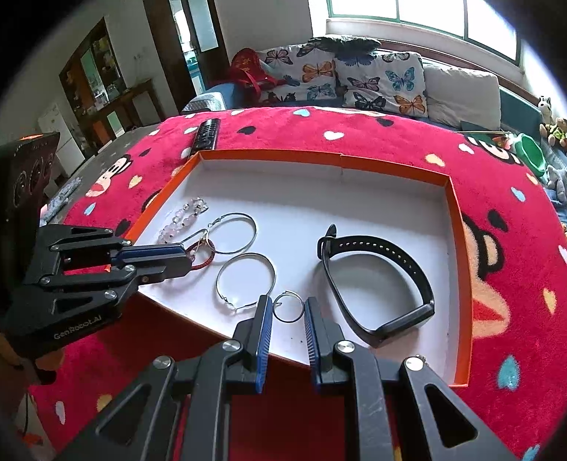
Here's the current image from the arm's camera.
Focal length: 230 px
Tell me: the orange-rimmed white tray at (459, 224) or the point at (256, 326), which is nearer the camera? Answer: the point at (256, 326)
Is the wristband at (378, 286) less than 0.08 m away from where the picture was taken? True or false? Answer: false
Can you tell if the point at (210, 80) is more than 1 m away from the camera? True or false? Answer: true
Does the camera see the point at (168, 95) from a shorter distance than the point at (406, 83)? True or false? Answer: false
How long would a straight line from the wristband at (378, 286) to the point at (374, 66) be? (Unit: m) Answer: roughly 1.535 m
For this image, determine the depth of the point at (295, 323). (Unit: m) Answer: roughly 0.147 m
